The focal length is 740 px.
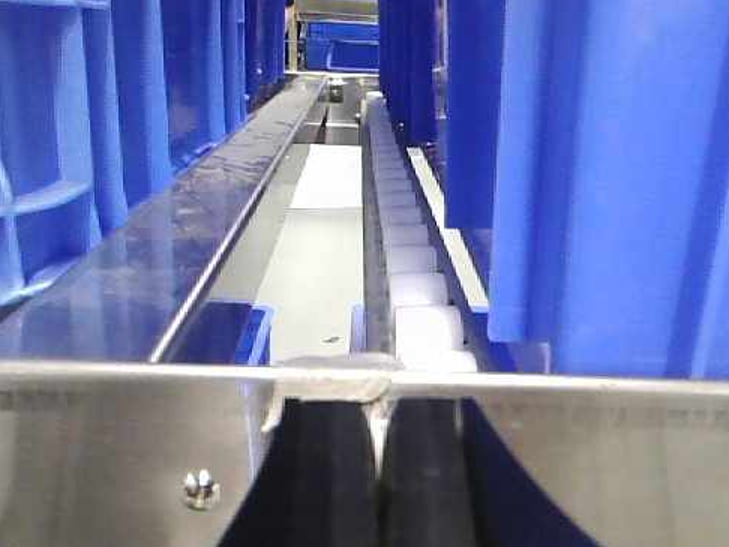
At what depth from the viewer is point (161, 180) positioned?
1.280 ft

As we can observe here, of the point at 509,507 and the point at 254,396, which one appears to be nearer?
the point at 509,507

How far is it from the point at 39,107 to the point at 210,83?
0.933ft

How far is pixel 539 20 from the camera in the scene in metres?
0.168

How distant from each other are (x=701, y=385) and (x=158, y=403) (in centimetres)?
11.0

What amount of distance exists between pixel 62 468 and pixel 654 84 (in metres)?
0.149

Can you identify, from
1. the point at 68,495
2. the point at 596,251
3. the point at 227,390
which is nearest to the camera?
the point at 227,390

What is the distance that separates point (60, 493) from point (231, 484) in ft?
0.127

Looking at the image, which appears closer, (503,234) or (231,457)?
(231,457)

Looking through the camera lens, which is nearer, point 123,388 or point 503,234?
point 123,388

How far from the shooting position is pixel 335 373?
0.140m

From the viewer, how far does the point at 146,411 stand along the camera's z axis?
148 millimetres

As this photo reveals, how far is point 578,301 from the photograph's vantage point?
0.615 feet

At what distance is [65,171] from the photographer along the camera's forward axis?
26.0 centimetres

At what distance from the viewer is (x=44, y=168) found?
0.249 m

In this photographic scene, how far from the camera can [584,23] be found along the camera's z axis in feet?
0.495

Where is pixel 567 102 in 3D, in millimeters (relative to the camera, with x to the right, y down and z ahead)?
(47, -39, 169)

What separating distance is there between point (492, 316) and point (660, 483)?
0.069 m

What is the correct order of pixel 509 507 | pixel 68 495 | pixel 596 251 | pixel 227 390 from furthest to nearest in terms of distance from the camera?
pixel 596 251
pixel 68 495
pixel 227 390
pixel 509 507

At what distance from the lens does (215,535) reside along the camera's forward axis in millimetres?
152

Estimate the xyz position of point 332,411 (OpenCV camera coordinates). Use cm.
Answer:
(-0.4, 1.9, 10.3)

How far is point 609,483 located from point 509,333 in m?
0.069

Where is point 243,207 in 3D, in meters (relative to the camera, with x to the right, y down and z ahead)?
(-0.053, -0.029, 0.324)
